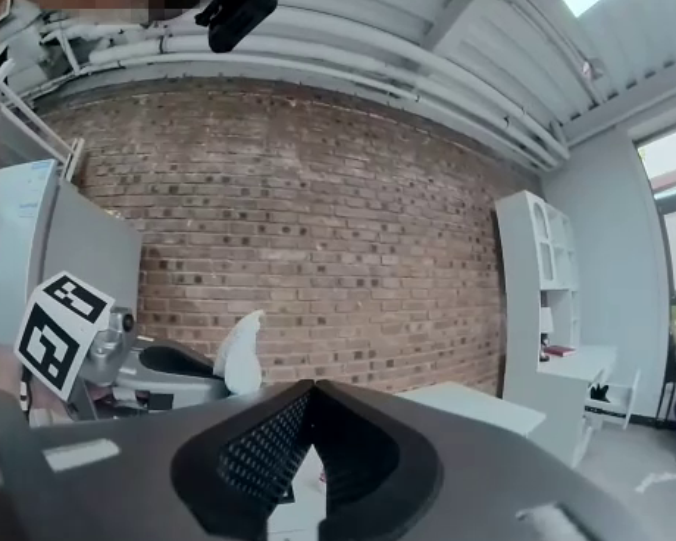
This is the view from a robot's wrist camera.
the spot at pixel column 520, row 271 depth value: 1.231 metres
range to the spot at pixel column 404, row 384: 1.070 metres
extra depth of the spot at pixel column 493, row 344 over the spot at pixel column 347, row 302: 0.292 metres
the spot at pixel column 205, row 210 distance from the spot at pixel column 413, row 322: 1.155 metres
